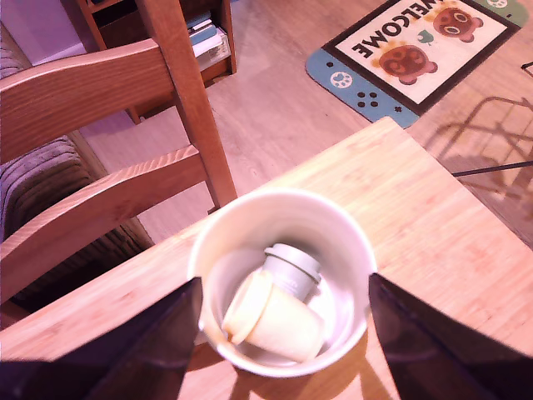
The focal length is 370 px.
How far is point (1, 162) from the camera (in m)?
0.327
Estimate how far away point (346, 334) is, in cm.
16.2
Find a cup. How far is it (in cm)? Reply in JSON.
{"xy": [302, 220], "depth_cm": 19.2}
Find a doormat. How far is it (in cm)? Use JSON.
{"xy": [393, 64], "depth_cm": 135.5}
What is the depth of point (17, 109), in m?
0.307
